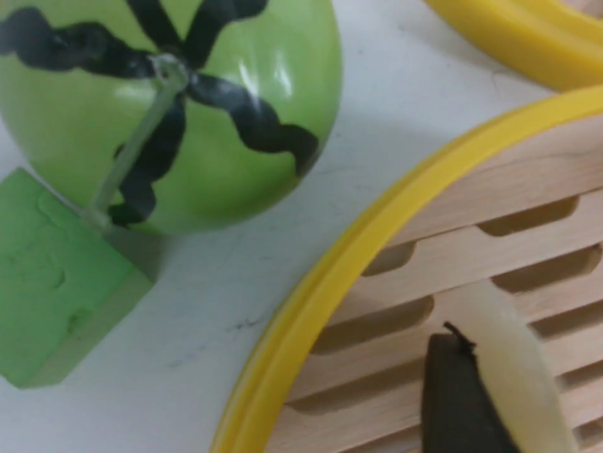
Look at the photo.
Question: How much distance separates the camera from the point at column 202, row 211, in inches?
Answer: 4.7 in

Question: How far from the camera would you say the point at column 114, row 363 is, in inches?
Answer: 6.0 in

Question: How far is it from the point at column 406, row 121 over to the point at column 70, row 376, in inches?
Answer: 4.9 in

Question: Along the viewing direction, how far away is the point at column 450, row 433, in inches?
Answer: 3.2 in

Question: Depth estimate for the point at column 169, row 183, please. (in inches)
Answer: 4.4 in

